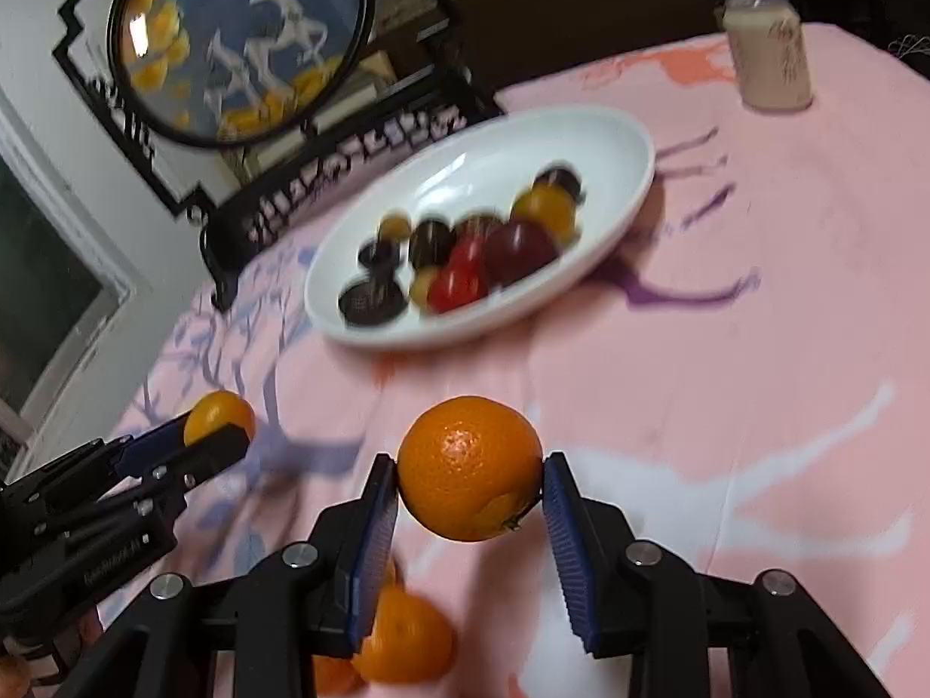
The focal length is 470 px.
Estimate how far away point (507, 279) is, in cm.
22.6
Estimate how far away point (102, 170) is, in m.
0.968
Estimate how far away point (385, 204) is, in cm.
38.8
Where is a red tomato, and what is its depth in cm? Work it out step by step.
Pixel: (456, 287)
Edge pixels: (427, 295), (480, 275)
Size in pixels = sqrt((480 - 427)**2 + (295 - 275)**2) = 57 px
Actual size ~ 3.0 cm
Distance from the camera = focal length * actual size / size in pixels = 470 * 3.0 / 57 = 24.7 cm
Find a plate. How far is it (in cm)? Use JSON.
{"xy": [477, 168], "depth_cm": 38.0}
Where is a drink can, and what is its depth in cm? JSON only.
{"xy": [762, 25], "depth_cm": 22.2}
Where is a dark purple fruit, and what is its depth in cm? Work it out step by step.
Pixel: (519, 250)
Edge pixels: (484, 268), (547, 231)
Size in pixels = sqrt((547 - 484)**2 + (268 - 231)**2) = 73 px
Actual size ~ 3.7 cm
Distance from the camera = focal length * actual size / size in pixels = 470 * 3.7 / 73 = 23.8 cm
